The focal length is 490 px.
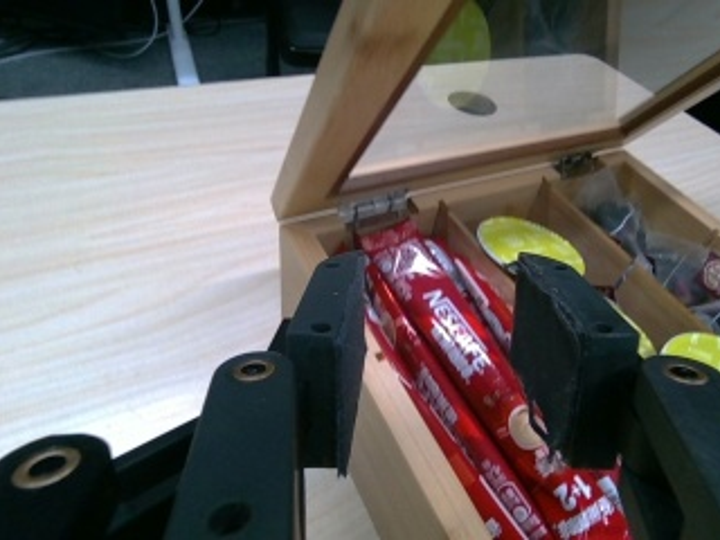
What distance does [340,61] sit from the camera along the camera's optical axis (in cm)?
12.4

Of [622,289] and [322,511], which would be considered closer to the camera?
[322,511]

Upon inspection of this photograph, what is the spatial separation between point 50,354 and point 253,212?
14.1cm

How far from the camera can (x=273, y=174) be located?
0.368m

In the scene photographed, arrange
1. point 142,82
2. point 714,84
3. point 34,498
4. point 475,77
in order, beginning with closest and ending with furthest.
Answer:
point 34,498 → point 475,77 → point 714,84 → point 142,82

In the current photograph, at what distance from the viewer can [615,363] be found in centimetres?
6.0

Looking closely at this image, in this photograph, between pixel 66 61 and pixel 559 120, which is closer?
pixel 559 120

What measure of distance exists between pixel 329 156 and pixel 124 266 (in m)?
0.180

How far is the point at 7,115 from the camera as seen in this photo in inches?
15.20

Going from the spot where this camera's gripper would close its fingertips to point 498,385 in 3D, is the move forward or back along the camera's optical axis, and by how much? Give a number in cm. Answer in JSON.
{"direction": "forward", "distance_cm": 5.3}

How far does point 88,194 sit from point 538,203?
285 millimetres

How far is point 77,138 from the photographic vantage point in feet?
1.226

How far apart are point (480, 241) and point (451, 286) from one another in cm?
3.7

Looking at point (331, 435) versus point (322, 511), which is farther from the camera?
point (322, 511)

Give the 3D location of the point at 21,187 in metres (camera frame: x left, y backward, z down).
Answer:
(0.217, -0.331, -0.053)

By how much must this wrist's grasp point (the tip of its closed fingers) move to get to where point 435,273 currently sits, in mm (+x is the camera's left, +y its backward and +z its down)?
(-12, -89, -6)

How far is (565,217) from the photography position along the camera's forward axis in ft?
0.840

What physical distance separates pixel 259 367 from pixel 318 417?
1.3 centimetres

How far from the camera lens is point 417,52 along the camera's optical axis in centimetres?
12.5

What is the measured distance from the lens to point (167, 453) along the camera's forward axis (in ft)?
0.232

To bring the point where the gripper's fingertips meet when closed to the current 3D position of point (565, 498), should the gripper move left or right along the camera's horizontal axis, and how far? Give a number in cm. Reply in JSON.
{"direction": "right", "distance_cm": 4.3}

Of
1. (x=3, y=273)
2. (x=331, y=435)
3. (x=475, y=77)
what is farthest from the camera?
(x=3, y=273)

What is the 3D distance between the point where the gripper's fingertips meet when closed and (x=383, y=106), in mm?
68

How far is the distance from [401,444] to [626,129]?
0.233 meters

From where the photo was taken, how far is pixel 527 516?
0.147 meters

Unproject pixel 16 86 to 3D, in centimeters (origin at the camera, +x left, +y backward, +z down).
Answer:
(103.4, -156.3, -55.6)

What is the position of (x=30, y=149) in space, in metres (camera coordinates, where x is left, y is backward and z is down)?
(0.229, -0.360, -0.084)
